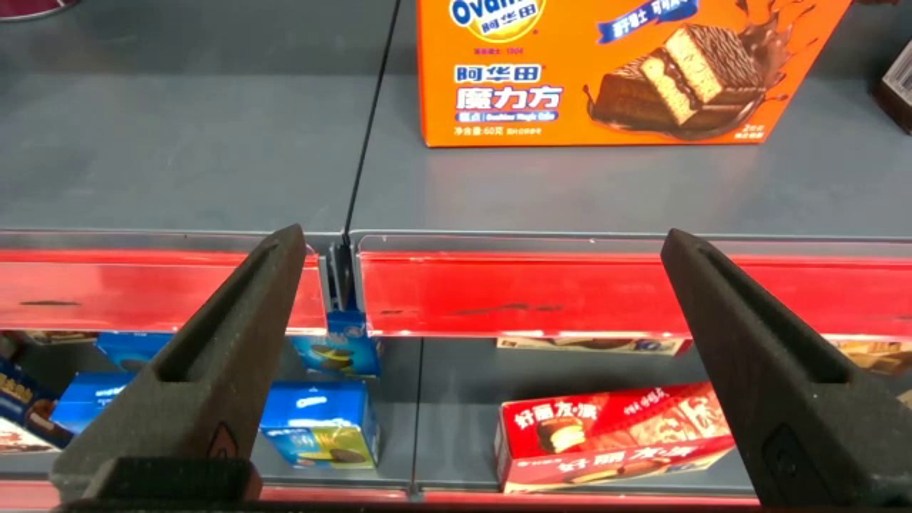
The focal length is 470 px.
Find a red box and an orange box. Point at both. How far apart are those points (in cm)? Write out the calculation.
Red box: pixel (626, 436), depth: about 42.7 cm
Orange box: pixel (613, 71), depth: about 21.1 cm
Offset in the image plane: about 26.5 cm
Depth offset = 42.7 - 21.1 = 21.6 cm
Total distance = sqrt(offset in the image plane^2 + depth offset^2) = sqrt(26.5^2 + 21.6^2) = 34.2 cm
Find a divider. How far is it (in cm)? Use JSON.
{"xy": [342, 271], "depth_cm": 21.1}
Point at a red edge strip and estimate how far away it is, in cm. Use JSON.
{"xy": [572, 291], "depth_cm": 20.5}
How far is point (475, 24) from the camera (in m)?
0.195
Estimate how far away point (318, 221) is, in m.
0.210
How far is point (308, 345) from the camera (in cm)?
50.3
